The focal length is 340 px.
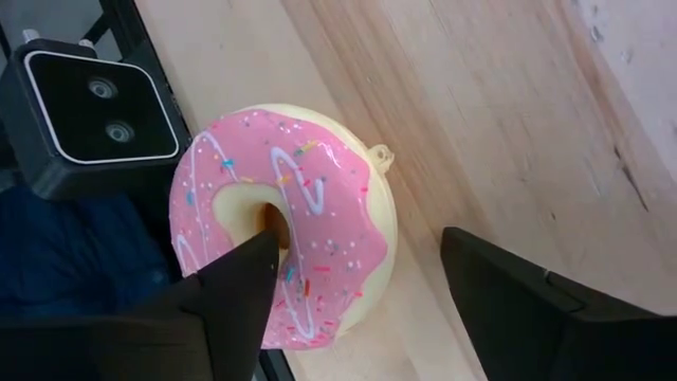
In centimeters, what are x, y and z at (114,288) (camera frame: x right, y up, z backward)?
(-29.1, -13.1, -44.6)

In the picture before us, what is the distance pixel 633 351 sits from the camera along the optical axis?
1.84 inches

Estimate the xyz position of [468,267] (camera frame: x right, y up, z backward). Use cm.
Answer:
(3.4, -2.1, -9.0)

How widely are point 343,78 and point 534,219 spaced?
0.07 metres

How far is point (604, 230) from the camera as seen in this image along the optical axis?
9.1 centimetres

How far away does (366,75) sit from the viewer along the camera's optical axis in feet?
0.38

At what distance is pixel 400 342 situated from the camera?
0.395 ft

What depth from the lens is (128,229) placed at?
0.46 m

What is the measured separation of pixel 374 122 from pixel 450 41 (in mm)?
33

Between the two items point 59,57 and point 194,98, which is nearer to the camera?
point 59,57

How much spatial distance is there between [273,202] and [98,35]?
14.1 cm

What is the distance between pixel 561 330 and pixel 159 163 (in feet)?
0.43

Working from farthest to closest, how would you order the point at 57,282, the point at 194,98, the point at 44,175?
the point at 57,282 → the point at 194,98 → the point at 44,175

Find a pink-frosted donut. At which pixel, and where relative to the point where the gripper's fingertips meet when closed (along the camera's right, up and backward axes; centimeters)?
[286,254], offset (-2.6, -0.2, 0.3)

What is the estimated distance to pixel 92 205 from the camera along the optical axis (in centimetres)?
47.2

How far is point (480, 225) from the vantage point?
0.343ft

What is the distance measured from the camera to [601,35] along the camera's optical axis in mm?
87
